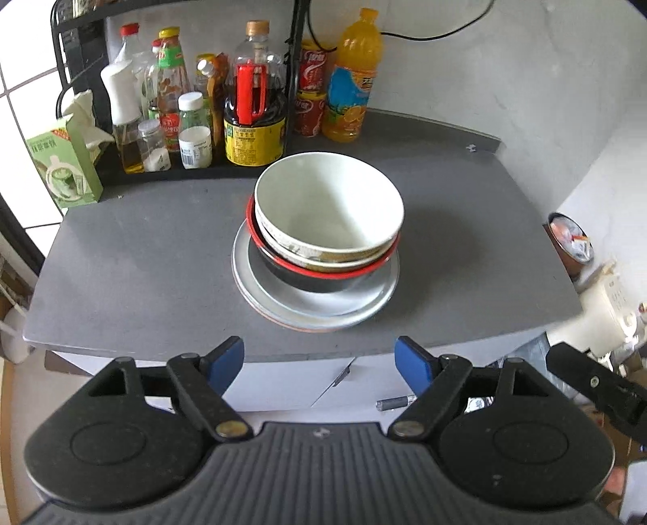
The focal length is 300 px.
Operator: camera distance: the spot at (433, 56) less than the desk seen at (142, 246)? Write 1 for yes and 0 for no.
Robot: 0
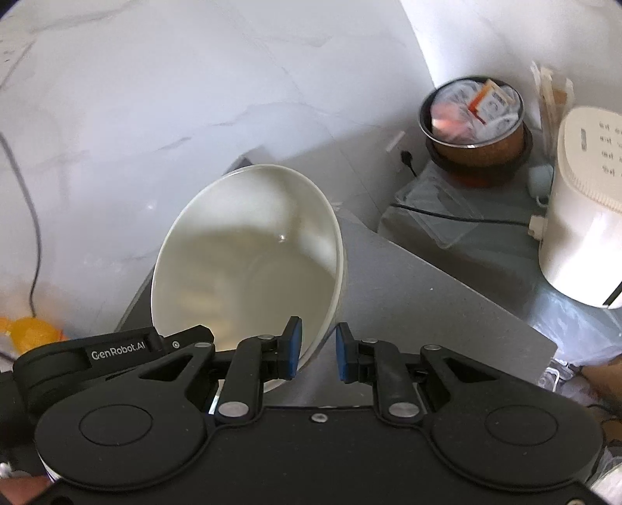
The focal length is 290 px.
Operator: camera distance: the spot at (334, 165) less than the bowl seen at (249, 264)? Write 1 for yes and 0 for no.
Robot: 0
